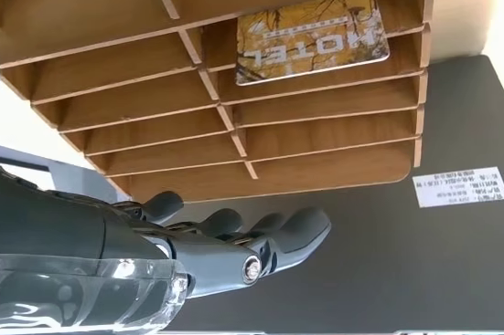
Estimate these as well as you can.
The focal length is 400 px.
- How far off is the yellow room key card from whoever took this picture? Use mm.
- 141 mm
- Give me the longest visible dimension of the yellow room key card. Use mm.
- 52 mm
